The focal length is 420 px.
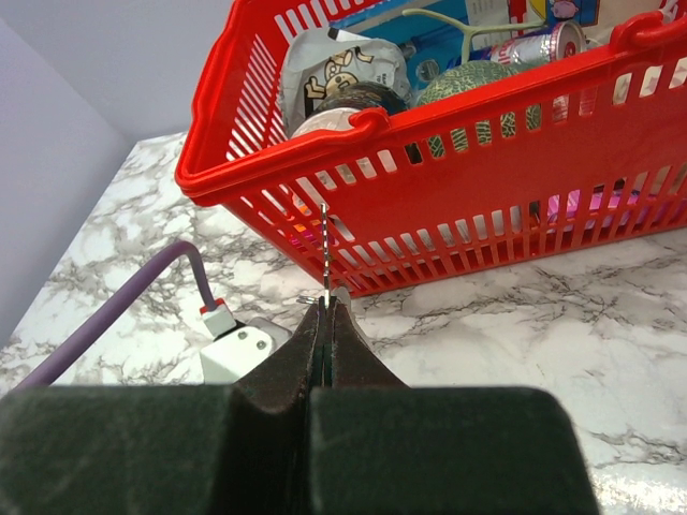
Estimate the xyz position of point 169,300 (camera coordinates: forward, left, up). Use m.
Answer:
(0.600, 0.253, -0.059)

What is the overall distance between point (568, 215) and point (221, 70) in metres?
0.338

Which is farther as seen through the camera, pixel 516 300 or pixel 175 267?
pixel 175 267

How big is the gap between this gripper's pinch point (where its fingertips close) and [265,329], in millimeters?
148

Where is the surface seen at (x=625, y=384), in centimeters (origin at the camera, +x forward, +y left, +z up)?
(33.7, -22.5, -10.1)

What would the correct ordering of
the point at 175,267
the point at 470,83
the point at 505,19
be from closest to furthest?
the point at 470,83
the point at 505,19
the point at 175,267

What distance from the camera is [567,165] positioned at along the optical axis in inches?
11.82

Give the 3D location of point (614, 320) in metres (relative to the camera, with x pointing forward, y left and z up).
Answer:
(0.366, -0.236, -0.053)

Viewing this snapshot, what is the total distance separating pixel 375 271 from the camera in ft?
1.395

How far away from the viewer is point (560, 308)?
38.9 cm

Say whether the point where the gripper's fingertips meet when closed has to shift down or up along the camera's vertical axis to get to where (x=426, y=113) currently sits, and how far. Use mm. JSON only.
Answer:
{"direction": "up", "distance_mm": 106}

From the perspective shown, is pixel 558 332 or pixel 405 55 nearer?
pixel 558 332

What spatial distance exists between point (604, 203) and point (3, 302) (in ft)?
2.968

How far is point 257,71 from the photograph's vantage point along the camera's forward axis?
448 mm

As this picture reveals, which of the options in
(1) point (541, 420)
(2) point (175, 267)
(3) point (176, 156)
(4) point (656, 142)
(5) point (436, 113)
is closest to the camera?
(1) point (541, 420)

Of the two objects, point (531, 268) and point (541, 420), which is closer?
point (541, 420)

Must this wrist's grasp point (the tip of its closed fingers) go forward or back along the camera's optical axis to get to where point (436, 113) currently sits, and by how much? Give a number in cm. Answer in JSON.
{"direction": "forward", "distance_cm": 9.6}

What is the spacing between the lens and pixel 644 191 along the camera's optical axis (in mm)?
330

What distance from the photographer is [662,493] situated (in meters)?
0.293

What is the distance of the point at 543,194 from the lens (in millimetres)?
327

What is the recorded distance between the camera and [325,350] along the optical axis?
10.1 centimetres

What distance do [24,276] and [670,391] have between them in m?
0.946

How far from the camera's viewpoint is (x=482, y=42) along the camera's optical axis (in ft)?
1.459

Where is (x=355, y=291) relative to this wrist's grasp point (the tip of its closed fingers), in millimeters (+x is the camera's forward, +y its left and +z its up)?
(311, -16, -15)

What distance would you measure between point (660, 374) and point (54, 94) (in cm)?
103.9

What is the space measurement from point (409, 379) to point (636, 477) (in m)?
0.187

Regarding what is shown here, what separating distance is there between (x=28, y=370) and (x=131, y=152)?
49.7 cm
